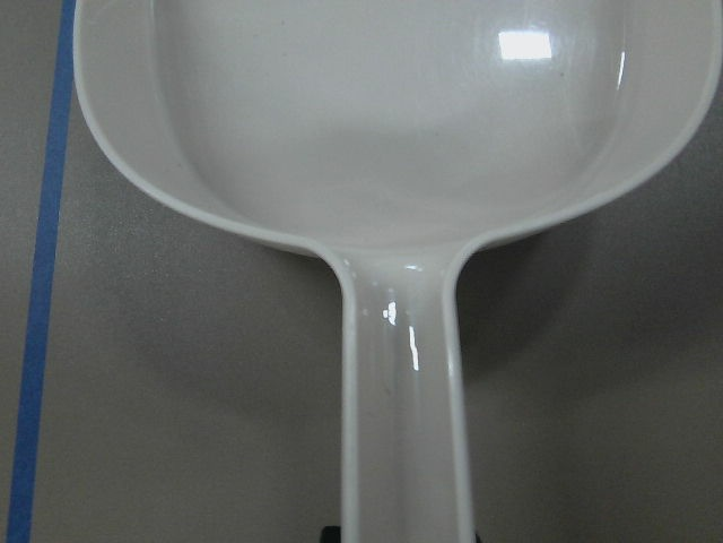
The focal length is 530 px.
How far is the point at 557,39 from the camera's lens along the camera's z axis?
0.720 feet

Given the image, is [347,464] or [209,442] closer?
[347,464]

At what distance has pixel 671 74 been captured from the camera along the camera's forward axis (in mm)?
178

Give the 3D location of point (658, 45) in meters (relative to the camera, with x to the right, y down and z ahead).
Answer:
(0.107, -0.082, 0.189)

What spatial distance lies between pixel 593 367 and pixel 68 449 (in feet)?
0.696

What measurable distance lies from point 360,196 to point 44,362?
15.1 centimetres

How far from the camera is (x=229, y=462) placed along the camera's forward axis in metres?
0.206

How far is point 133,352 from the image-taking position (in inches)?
8.70

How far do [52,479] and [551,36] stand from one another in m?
0.273

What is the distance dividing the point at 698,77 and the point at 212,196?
170mm

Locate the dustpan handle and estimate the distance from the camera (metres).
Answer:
[401,429], 0.126 metres

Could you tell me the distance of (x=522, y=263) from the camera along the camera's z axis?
0.711ft

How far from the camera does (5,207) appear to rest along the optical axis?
0.243 m

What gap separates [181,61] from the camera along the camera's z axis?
0.715 feet

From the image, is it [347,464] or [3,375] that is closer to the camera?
[347,464]

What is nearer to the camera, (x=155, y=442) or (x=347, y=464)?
(x=347, y=464)

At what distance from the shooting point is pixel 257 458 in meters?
0.206

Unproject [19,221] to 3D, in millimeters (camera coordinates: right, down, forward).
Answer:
(-157, -25, 241)
